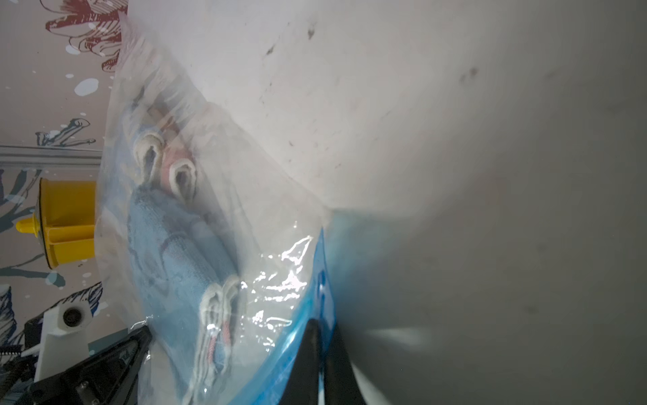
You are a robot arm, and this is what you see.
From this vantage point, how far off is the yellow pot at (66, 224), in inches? 16.4 in
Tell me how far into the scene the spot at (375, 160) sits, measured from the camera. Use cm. 7.6 cm
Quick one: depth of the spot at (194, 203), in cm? 16.3 cm
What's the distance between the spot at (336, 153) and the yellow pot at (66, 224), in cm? 58.4 cm
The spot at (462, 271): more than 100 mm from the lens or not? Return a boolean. false
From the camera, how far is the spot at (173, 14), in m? 0.203 m
